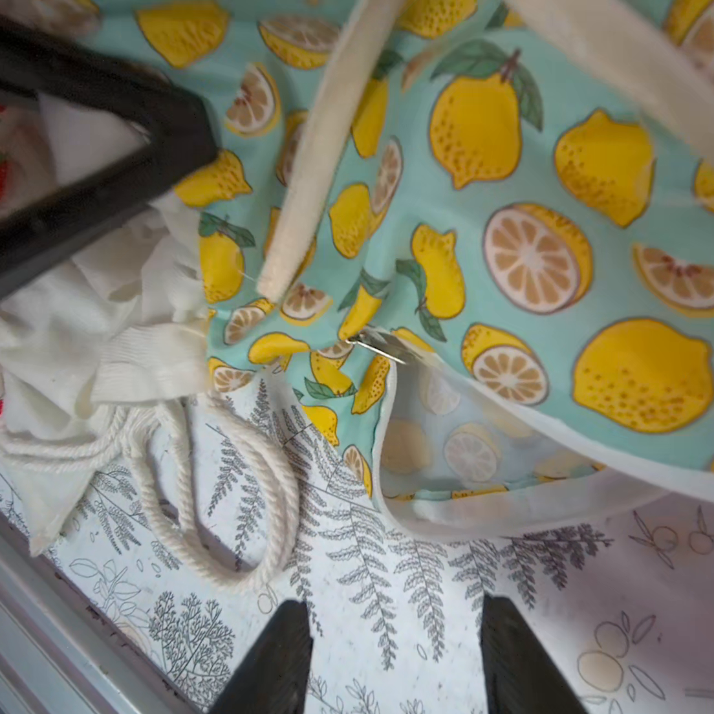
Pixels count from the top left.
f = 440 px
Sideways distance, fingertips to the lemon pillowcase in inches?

1.0 in to the right.

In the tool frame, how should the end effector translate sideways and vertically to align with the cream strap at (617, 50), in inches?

1.6 in to the right; 4.1 in up.

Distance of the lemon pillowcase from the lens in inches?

3.4 in.

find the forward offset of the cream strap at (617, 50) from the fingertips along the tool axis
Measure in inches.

1.5 in.

